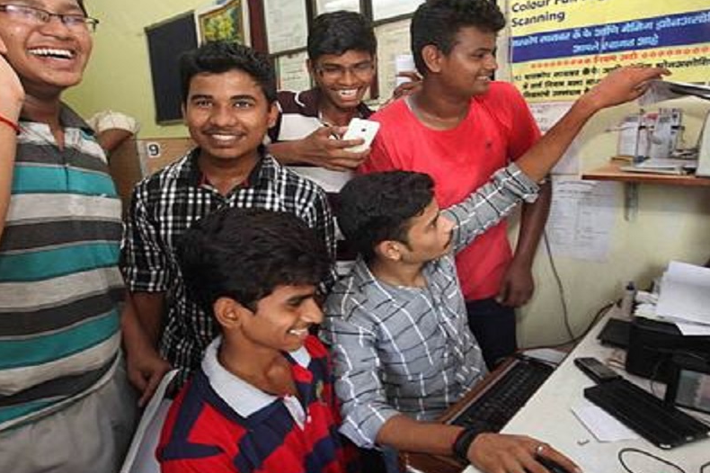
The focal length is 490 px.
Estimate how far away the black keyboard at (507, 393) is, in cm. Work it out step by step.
Endpoints: (448, 421), (554, 367)
Real size ≈ 28.1 cm
Size in pixels = √((554 - 448)² + (421 - 367)²) = 119 px
Depth = focal length · real size / size in pixels = 490 · 28.1 / 119 = 115.7 cm
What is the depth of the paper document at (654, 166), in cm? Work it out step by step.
Endpoints: (621, 167), (696, 167)
Real size ≈ 19.7 cm
Size in pixels = 696 - 621 = 75 px
Depth = focal length · real size / size in pixels = 490 · 19.7 / 75 = 128.7 cm
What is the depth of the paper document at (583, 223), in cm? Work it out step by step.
Endpoints: (579, 178), (579, 259)
Real size ≈ 27.7 cm
Size in pixels = 259 - 178 = 81 px
Depth = focal length · real size / size in pixels = 490 · 27.7 / 81 = 167.6 cm
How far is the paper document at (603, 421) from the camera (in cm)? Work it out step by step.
Endpoints: (577, 403), (630, 440)
Real size ≈ 12.9 cm
Size in pixels = √((630 - 577)² + (440 - 403)²) = 65 px
Depth = focal length · real size / size in pixels = 490 · 12.9 / 65 = 97.2 cm
